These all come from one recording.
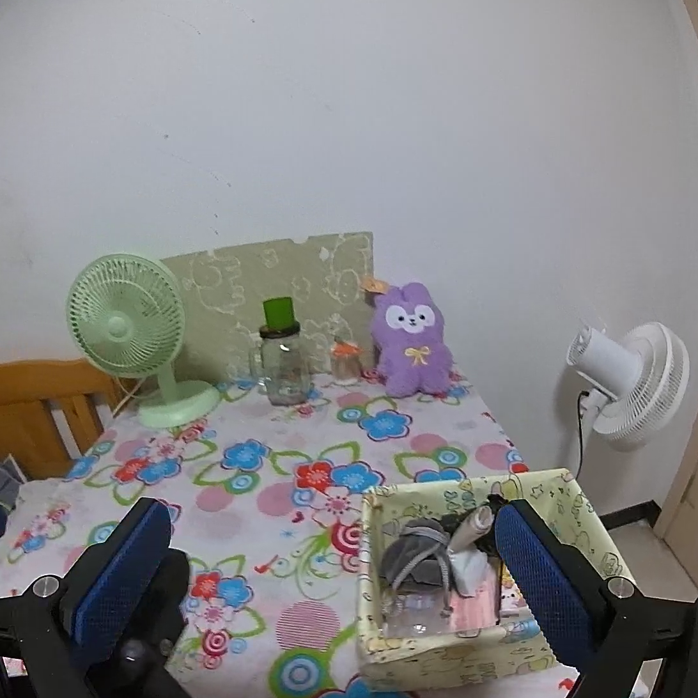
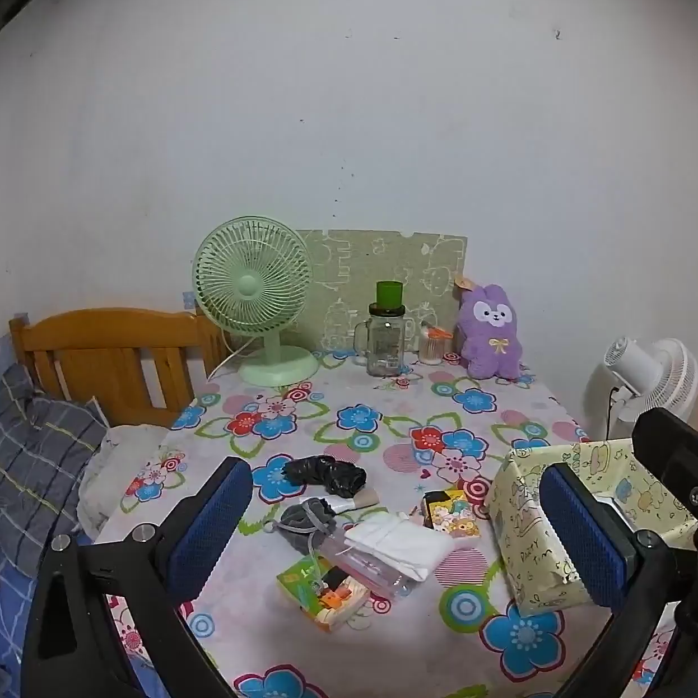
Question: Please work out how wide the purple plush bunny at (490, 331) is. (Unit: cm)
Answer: 13.0

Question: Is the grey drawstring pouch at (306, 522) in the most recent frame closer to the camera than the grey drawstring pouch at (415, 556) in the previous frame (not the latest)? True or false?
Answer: False

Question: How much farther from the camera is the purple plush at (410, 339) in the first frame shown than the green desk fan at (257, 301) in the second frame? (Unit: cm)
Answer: 14.3

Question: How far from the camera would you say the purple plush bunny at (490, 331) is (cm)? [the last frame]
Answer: 70.3

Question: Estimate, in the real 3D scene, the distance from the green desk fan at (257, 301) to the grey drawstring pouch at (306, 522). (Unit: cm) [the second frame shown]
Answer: 36.6

